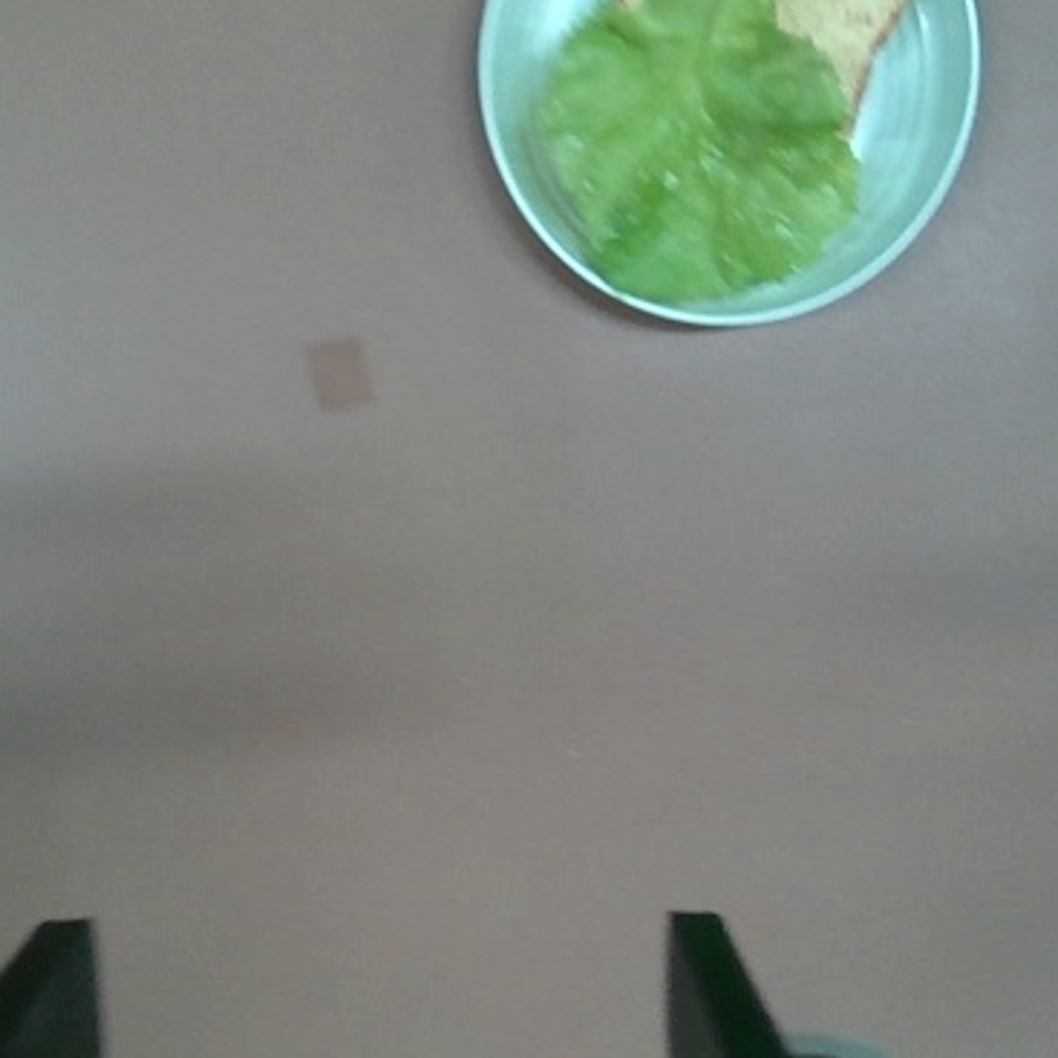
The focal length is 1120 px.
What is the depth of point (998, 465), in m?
0.493
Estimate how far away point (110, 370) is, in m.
0.484
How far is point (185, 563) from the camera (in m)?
0.498
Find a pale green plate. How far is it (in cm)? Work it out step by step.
Pixel: (935, 139)
Endpoints: (477, 76), (981, 76)
Apparent size = 981 - 477 = 504 px
Actual size ≈ 20.3 cm
Depth = focal length × actual size / apparent size = 1120 × 20.3 / 504 = 45.1 cm
